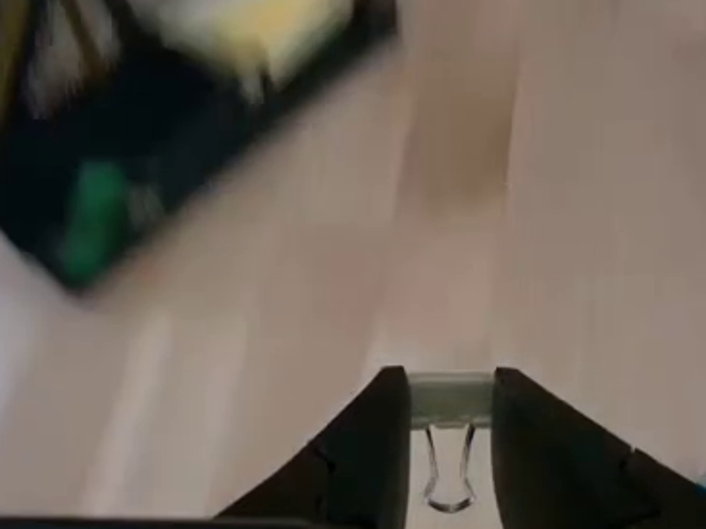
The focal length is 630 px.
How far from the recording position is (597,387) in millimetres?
222

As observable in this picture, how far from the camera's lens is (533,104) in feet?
0.938

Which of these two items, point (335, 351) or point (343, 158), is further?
point (343, 158)

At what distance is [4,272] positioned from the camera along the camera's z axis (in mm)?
280

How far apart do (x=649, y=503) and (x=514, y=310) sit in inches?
7.28

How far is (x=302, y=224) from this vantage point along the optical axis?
27.2 centimetres

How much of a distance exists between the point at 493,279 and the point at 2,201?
0.202m

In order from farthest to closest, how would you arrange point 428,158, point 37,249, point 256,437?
1. point 428,158
2. point 37,249
3. point 256,437

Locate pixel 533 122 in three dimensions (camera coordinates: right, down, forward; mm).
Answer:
(82, -65, 281)

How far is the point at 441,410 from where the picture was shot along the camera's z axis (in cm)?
10.3

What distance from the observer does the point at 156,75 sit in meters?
0.291

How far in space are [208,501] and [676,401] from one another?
0.172m

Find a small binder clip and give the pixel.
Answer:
(445, 426)

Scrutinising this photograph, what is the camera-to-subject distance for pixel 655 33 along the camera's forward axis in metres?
0.296

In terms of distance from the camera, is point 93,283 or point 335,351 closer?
point 335,351

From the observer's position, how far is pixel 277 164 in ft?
0.948

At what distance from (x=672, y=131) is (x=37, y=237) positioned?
0.272 meters

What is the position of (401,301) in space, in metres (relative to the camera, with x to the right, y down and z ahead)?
(0.020, 0.015, 0.249)
